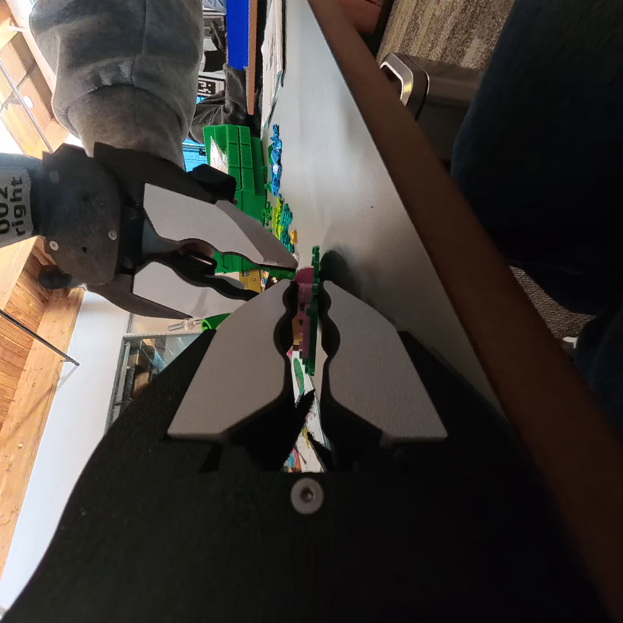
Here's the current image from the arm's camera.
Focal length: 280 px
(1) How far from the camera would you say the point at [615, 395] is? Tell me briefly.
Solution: From the lens, the point at [615, 395] is about 191 mm away.
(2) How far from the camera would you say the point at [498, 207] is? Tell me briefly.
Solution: From the lens, the point at [498, 207] is about 249 mm away.
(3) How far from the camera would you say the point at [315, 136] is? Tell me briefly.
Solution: From the lens, the point at [315, 136] is about 221 mm away.
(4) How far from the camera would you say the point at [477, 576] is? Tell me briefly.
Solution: From the lens, the point at [477, 576] is about 43 mm away.
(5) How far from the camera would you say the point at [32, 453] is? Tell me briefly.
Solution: From the lens, the point at [32, 453] is about 3087 mm away.
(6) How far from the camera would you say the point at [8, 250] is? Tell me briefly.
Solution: From the lens, the point at [8, 250] is about 2894 mm away.
